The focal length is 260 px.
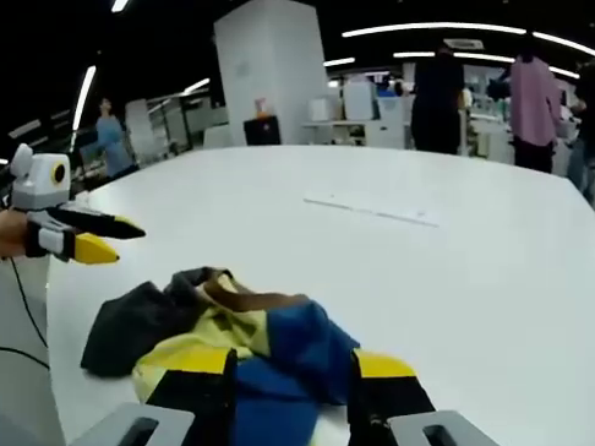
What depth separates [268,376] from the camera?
0.578 feet

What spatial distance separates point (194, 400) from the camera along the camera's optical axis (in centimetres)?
6.2

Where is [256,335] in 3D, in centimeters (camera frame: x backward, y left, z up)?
(-20.1, 3.4, -9.4)

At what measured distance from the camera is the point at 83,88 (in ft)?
9.32

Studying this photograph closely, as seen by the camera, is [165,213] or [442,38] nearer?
[165,213]

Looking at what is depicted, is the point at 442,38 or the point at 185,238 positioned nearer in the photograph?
the point at 185,238

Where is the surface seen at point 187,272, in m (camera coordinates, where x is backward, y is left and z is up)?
(-0.287, 0.131, -0.059)

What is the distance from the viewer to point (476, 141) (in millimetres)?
1738

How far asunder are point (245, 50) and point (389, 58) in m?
3.76

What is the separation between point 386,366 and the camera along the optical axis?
0.08m

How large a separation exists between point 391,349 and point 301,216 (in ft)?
1.08

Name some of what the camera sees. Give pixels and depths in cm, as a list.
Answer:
- bunched garment [217, 332]: 22.5 cm
- white table [468, 271]: 28.1 cm

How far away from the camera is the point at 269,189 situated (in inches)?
26.56

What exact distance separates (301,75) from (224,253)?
123.17 inches

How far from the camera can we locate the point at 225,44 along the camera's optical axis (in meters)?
2.78

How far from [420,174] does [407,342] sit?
1.811ft

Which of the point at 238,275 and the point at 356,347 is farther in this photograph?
the point at 238,275

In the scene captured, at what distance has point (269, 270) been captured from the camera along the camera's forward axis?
35.0 cm
